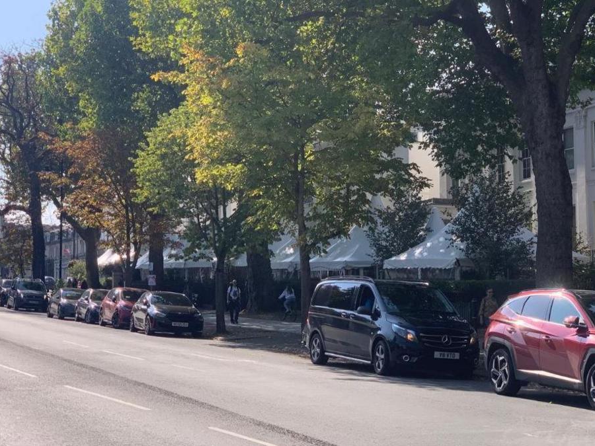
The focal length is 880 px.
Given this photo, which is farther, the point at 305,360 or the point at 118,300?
the point at 118,300

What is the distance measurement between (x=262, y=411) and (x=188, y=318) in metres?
17.8

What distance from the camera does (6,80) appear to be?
5315 cm

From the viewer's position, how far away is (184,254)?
3140 cm

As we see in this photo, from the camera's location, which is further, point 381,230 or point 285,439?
point 381,230

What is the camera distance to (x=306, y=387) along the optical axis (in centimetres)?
1454

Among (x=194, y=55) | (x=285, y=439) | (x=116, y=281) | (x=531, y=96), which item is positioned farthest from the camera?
(x=116, y=281)

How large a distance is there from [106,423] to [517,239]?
75.9 feet

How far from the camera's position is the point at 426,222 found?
1486 inches

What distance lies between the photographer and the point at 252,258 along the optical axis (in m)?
38.5

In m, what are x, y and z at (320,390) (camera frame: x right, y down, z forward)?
(0.37, 2.69, 14.17)

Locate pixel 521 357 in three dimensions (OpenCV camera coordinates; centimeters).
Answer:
(349, 210, 1364)

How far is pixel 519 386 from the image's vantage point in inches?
545

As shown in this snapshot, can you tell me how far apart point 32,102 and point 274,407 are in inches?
1782

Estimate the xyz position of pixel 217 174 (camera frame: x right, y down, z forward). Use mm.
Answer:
(-2185, -1315, 24119)

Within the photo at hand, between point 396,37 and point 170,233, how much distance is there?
23773mm

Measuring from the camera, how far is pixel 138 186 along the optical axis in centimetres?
3823

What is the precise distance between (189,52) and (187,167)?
6852 millimetres

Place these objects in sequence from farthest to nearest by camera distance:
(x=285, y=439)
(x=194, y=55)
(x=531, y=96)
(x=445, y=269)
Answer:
(x=445, y=269) > (x=194, y=55) > (x=531, y=96) > (x=285, y=439)

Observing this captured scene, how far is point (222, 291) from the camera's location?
30326 mm

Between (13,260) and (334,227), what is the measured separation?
57519 millimetres

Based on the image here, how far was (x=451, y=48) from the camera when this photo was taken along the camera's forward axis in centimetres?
2230

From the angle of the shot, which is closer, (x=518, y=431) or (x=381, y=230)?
(x=518, y=431)
